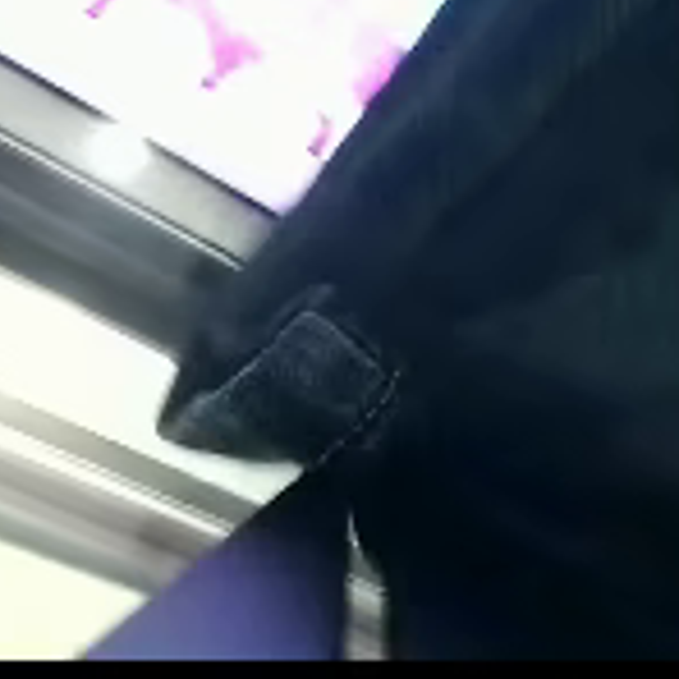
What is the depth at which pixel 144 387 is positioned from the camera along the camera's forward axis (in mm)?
215

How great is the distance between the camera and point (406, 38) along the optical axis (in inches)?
7.27

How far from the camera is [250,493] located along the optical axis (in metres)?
0.227

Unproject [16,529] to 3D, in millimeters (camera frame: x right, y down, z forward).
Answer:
(-65, 38, 224)

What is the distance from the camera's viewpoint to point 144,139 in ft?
0.632

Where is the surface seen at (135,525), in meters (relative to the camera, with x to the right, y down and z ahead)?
(-0.042, 0.038, 0.229)

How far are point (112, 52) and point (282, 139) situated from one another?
3.2 cm

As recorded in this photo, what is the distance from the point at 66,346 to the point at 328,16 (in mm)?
80

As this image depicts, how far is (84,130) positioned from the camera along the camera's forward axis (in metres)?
0.191

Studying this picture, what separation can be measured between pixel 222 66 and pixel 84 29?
0.024 m

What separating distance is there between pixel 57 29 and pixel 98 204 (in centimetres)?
3.2

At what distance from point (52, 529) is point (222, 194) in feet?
0.263

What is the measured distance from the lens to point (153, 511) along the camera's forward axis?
0.229 meters

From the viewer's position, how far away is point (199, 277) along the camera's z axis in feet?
0.673

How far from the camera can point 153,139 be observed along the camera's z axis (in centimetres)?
19.2

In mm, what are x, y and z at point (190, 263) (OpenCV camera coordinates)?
(-28, -14, 204)

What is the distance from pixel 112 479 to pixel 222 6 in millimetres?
98

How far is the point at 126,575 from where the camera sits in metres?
0.233
